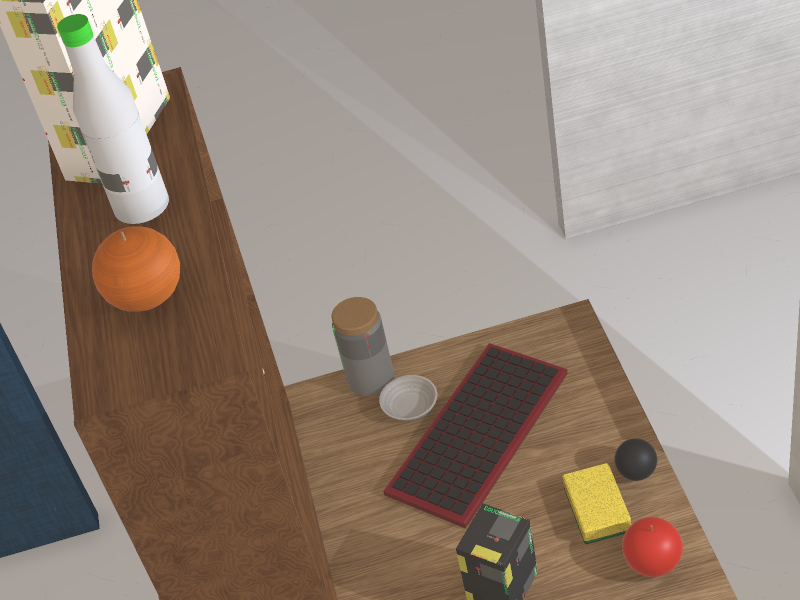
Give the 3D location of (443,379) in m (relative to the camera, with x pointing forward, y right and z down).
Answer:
(2.085, 0.064, 0.117)

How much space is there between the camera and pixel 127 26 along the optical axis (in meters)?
1.523

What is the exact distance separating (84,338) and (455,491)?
27.63 inches

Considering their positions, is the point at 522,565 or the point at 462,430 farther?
the point at 462,430

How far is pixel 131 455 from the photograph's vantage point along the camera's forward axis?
4.382 ft

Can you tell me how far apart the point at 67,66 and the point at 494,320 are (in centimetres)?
173.4

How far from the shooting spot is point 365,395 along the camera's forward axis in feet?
6.816

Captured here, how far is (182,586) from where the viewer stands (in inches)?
58.57

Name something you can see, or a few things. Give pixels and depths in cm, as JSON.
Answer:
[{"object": "jar", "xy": [362, 346], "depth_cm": 200.3}, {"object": "sponge", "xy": [596, 503], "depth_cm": 185.2}]

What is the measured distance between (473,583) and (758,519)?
99.6 cm

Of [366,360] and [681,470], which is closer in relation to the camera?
[366,360]

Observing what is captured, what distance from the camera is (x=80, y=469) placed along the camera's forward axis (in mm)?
2931

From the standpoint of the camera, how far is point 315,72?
3.794 m

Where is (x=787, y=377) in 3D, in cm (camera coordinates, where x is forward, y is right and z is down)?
(281.2, 77.1, 15.4)

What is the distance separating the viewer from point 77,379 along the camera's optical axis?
133.3cm

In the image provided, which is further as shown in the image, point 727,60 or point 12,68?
point 12,68

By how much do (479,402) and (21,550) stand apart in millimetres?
1208

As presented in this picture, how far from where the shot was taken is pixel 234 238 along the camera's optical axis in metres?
1.859
